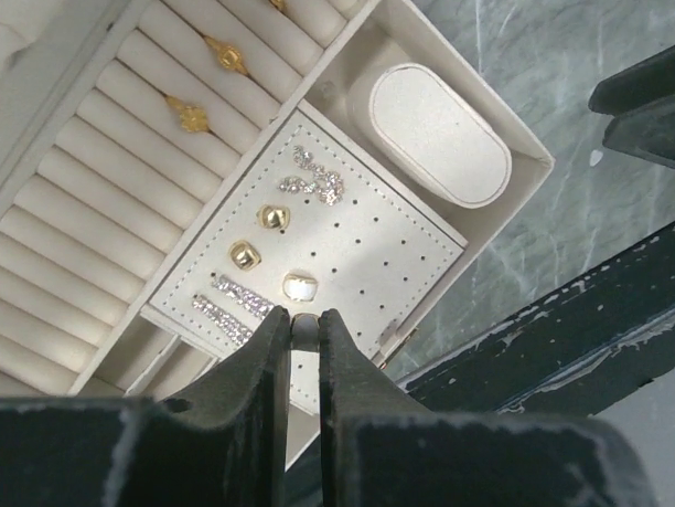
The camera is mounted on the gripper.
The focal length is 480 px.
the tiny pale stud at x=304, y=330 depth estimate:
13.8cm
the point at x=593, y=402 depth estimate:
36.3cm
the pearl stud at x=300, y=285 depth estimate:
20.5cm
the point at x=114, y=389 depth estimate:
21.2cm
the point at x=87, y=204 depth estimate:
18.8cm
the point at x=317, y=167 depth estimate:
19.3cm
